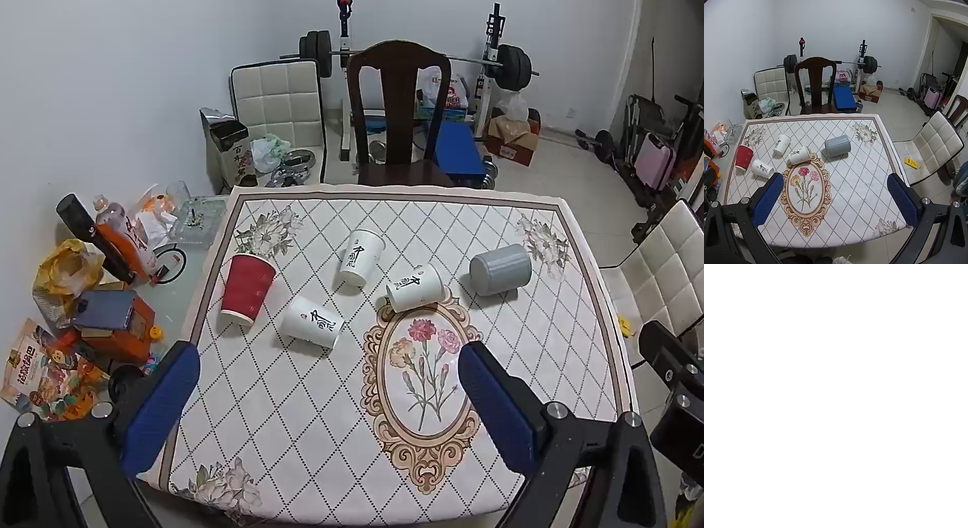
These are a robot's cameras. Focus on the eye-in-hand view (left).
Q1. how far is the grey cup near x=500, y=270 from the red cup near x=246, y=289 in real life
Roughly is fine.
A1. My estimate is 444 millimeters.

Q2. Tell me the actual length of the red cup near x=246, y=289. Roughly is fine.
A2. Estimated 116 millimeters.

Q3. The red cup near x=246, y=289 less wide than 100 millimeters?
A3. yes

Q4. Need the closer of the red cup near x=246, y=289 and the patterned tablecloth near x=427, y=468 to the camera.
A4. The patterned tablecloth is closer.

